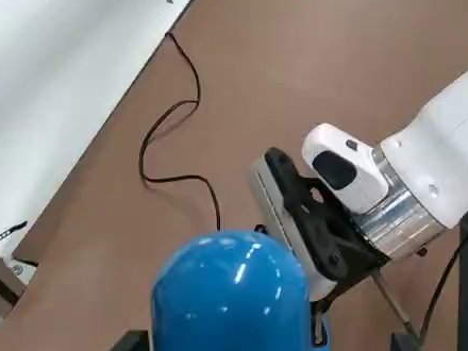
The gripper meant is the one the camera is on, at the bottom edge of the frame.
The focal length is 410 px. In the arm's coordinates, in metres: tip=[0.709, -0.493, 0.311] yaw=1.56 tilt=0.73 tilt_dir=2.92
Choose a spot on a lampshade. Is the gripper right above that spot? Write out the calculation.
Lampshade: at (231, 311)
Going straight down, the gripper lands at: (272, 338)
Gap right in the image ≈ -0.017 m
Gap up in the image ≈ -0.005 m, after correcting for the viewing angle (in raw pixels, the point is above the landing spot)
Image right, in the arm's axes = (cos(yaw), sin(yaw)) = (cos(1.56), sin(1.56)) = (0.011, 1.000)
Image up, in the arm's axes = (-sin(yaw), cos(yaw)) = (-1.000, 0.011)
Move = gap right · image right + gap up · image up = -0.017 · (0.011, 1.000) + (-0.005) · (-1.000, 0.011) = (0.005, -0.017) m
New position = tip + move = (0.709, -0.493) + (0.005, -0.017) = (0.714, -0.510) m
Distance to move = √(0.005² + (-0.017)²) = 0.018 m
Lined up (within 0.02 m)? 0.018 < 0.02, so yes
